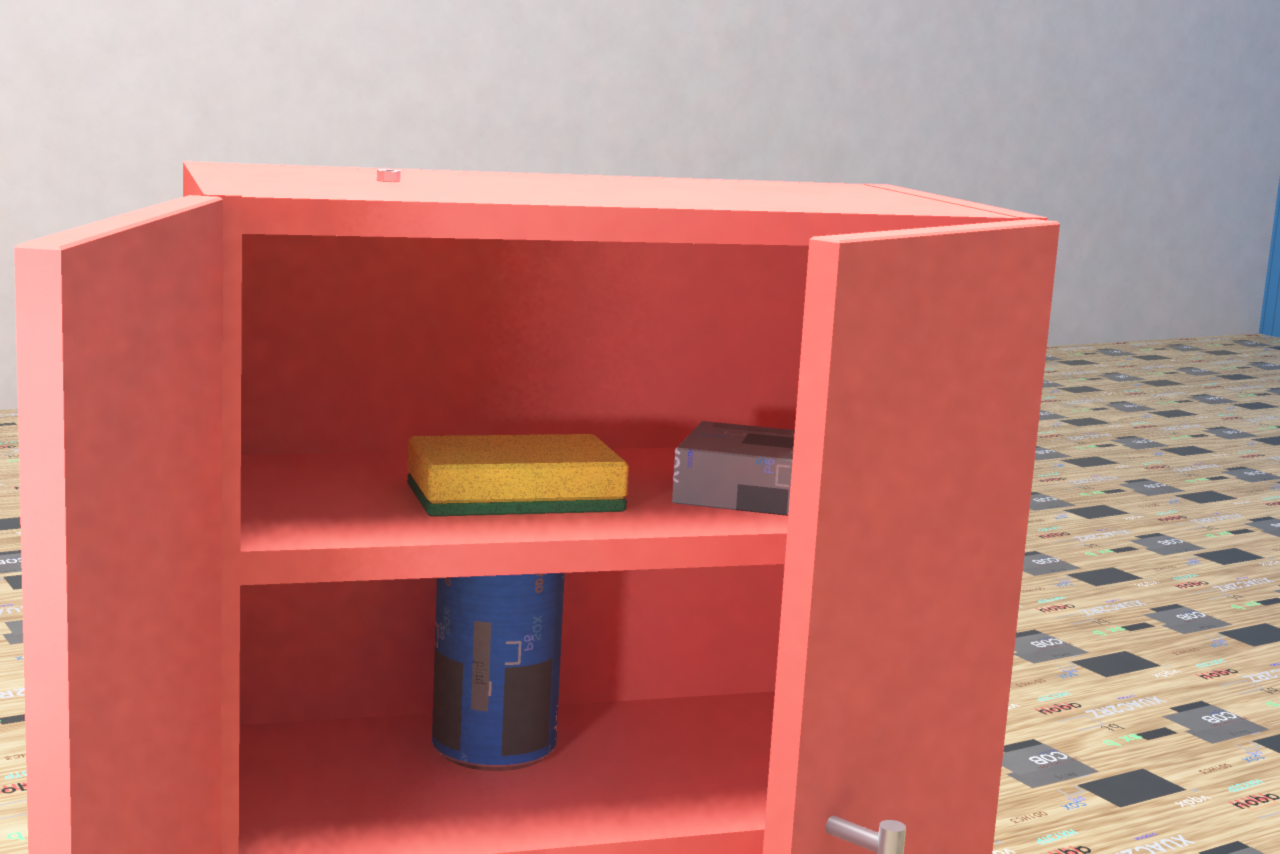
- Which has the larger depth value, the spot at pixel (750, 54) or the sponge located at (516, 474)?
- When the spot at pixel (750, 54) and the sponge located at (516, 474) are compared by camera distance, the farther is the spot at pixel (750, 54).
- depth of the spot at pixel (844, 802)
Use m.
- The photo places the spot at pixel (844, 802) at a depth of 0.739 m.
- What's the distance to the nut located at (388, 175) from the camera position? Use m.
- The nut located at (388, 175) sits 0.805 m from the camera.
